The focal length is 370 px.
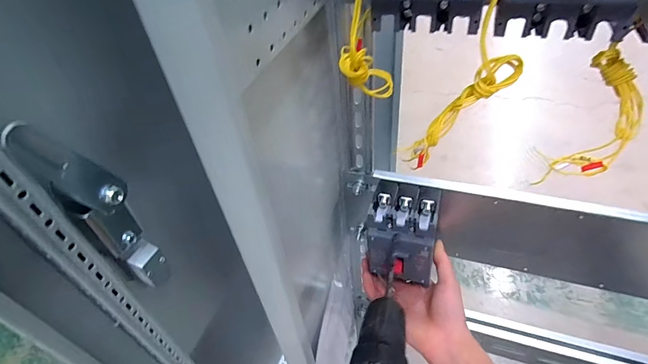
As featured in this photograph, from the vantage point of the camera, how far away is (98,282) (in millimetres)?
262

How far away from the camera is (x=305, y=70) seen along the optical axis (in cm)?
38.0

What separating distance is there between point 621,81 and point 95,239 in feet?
1.265

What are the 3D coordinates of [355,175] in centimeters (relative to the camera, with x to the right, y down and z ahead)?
(4.0, -0.8, 46.3)

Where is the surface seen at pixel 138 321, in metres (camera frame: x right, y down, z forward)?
(-0.159, 0.120, 0.313)

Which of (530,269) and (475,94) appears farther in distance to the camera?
(530,269)

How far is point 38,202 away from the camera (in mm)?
210

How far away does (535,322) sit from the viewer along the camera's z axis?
2.965ft

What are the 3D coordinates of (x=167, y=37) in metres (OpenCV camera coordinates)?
(-0.069, -0.064, 0.161)

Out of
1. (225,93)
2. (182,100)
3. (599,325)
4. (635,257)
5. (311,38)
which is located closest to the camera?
(182,100)

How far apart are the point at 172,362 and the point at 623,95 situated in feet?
1.513

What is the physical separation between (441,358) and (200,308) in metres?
0.294

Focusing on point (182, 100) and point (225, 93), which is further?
point (225, 93)

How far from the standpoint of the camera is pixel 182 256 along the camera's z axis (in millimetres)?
366

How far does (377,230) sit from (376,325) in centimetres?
13.5

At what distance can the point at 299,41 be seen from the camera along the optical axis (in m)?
0.356

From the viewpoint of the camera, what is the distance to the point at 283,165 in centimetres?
41.2

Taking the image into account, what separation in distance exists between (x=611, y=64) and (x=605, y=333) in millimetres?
871

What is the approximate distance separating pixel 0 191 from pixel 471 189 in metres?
0.406

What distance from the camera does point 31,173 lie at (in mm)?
200

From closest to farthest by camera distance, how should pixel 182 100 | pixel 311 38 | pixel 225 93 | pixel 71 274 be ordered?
pixel 182 100, pixel 225 93, pixel 71 274, pixel 311 38

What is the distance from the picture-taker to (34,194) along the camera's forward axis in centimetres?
20.5
